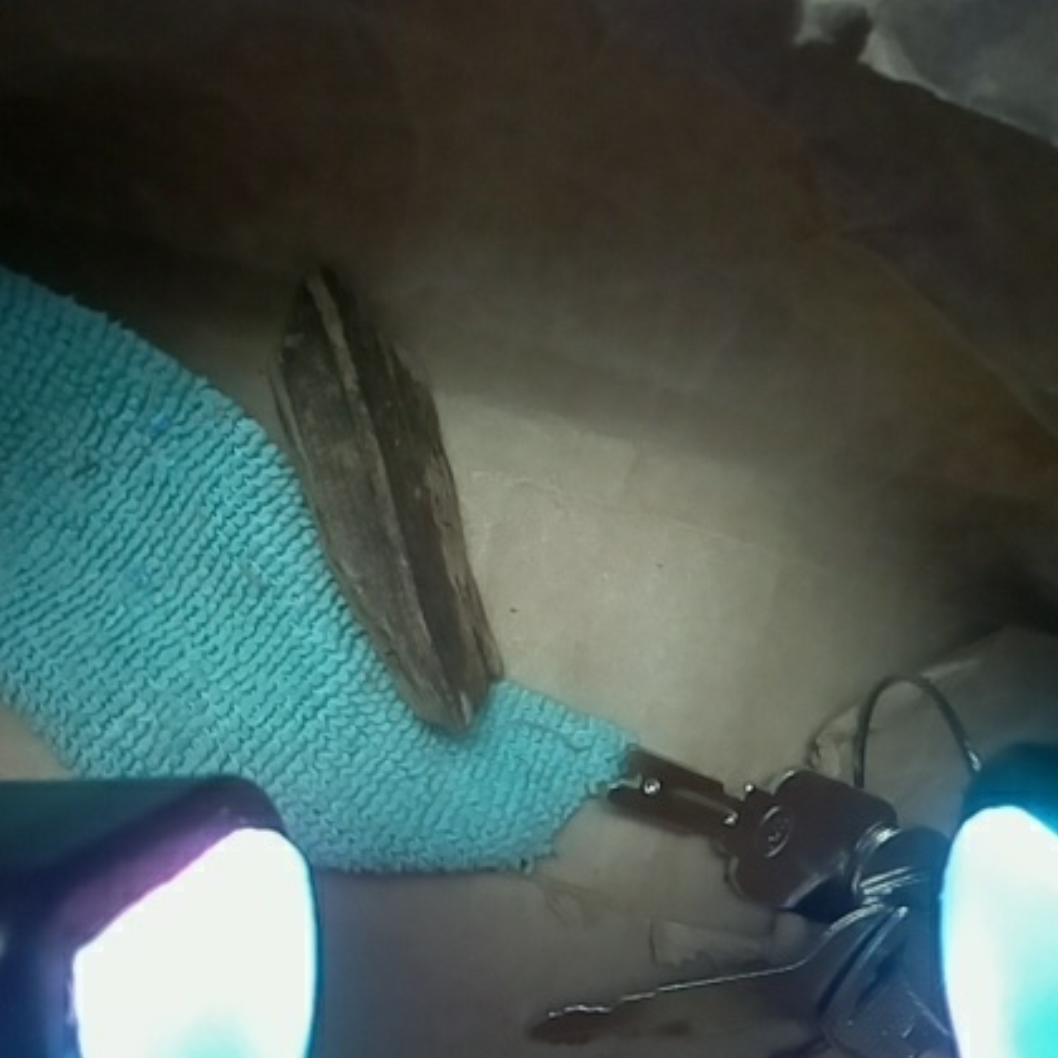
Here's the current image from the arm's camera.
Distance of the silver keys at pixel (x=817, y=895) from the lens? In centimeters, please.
Its depth is about 13.7 cm.

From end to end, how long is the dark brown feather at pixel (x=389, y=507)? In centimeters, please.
About 6.9 cm.

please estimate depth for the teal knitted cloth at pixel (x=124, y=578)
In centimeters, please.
Approximately 11.1 cm.

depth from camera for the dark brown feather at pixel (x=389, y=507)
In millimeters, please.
Approximately 118 mm.

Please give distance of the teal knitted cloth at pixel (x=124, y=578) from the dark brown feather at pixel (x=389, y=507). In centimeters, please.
I'd say 3.7 cm.

